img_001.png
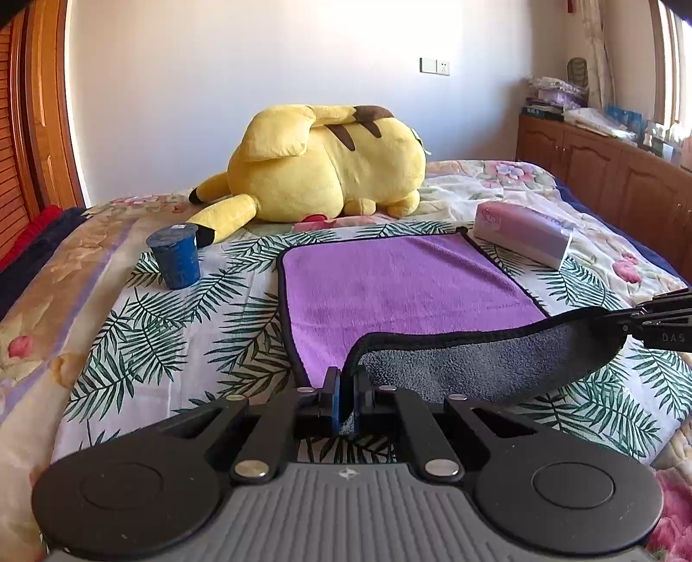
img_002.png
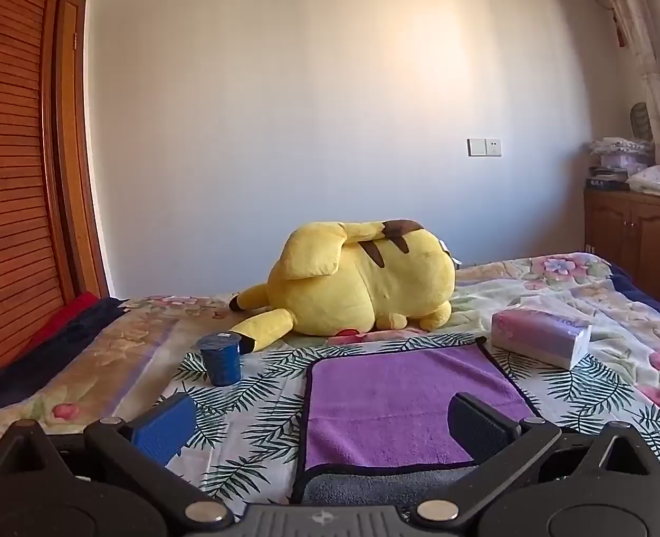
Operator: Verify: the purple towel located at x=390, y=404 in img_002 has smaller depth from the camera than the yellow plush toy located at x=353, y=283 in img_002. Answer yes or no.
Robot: Yes
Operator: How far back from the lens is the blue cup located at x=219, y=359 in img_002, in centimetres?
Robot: 52.1 cm
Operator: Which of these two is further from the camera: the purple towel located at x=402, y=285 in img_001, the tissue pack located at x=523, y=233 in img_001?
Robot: The tissue pack
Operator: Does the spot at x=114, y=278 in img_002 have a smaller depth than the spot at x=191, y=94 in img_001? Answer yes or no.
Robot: No
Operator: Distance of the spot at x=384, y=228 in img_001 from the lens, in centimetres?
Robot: 48.1 cm
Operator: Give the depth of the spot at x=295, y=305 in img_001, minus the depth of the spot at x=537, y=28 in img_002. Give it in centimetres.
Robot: -118.9 cm
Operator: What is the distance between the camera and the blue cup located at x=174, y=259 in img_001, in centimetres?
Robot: 32.5 cm
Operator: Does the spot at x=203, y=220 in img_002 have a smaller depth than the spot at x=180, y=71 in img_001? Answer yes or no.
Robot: No
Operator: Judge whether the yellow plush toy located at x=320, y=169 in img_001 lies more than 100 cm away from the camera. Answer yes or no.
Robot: No
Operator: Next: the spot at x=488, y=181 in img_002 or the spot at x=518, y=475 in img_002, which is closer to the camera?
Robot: The spot at x=518, y=475 in img_002
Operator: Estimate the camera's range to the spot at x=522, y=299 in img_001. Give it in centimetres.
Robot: 32.1 cm
